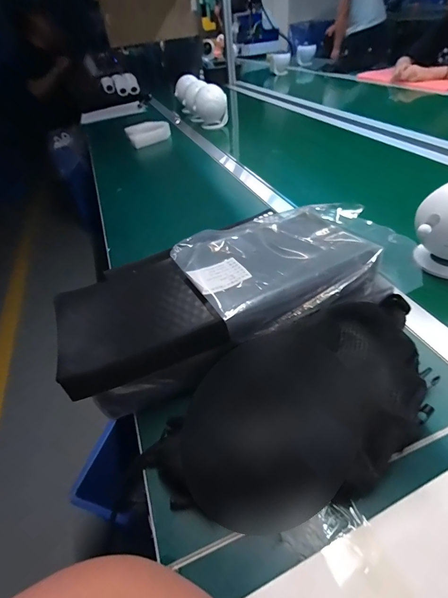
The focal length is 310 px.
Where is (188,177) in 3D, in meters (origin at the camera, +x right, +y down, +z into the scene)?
(-0.147, -0.504, 1.307)

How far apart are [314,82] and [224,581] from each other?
242.2 cm

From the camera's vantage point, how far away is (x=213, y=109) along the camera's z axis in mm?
1098

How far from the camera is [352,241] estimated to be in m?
0.371

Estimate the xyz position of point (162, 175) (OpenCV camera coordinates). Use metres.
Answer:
(-0.242, -0.490, 1.244)

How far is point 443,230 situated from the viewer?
415 mm

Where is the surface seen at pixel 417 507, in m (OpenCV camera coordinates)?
(0.160, 0.173, 0.260)

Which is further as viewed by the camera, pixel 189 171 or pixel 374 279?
pixel 189 171

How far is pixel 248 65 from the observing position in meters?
2.380

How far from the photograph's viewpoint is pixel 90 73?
6.106ft

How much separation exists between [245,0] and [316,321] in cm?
255.5

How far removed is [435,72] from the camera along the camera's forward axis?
123.2 cm

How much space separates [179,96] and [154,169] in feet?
0.984

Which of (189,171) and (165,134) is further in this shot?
(189,171)

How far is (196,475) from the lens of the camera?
29.0cm

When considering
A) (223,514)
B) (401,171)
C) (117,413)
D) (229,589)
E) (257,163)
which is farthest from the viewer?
(257,163)

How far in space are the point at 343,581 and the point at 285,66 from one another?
2.167m

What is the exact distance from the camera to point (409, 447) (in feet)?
0.968

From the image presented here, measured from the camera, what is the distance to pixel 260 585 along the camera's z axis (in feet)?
0.777

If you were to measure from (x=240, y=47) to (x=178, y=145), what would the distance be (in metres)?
1.631

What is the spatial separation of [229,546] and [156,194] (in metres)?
1.233

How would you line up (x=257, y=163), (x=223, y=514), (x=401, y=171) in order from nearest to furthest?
(x=223, y=514)
(x=401, y=171)
(x=257, y=163)
